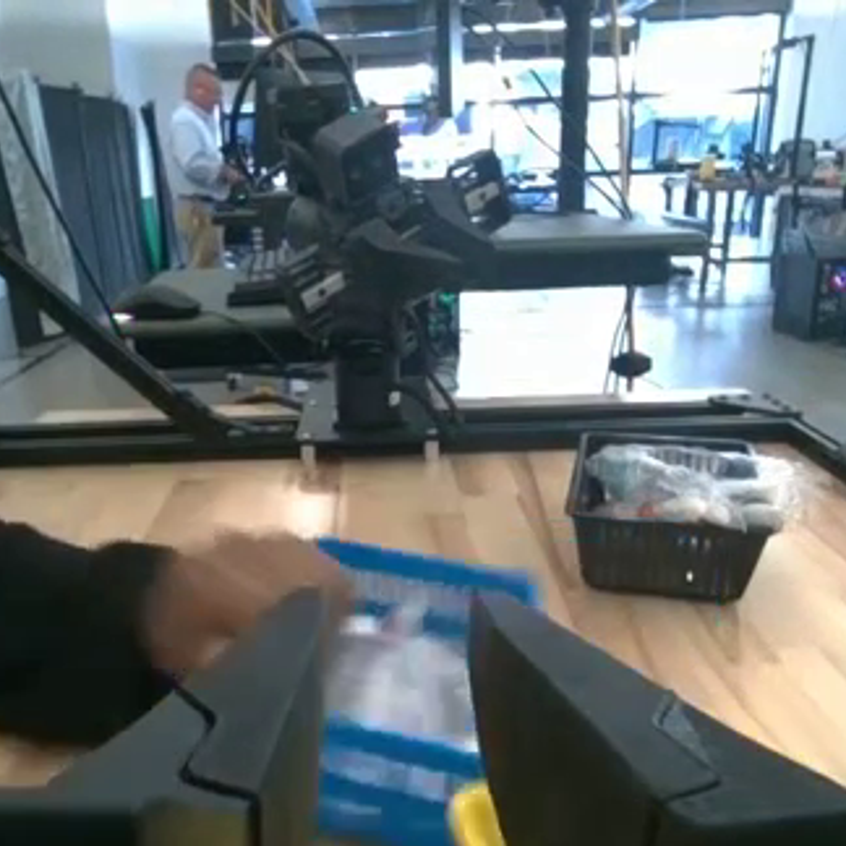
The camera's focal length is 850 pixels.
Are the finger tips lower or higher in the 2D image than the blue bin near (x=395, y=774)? higher
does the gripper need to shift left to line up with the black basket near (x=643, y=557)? no
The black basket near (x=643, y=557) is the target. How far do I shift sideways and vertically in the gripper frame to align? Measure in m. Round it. right 0.16, down 0.16
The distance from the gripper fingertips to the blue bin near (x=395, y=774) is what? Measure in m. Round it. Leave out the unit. 0.24
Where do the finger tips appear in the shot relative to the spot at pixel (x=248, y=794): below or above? above
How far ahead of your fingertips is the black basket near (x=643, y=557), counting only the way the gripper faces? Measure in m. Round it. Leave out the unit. 0.34
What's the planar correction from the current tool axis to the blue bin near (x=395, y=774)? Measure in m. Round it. right 0.01, down 0.16
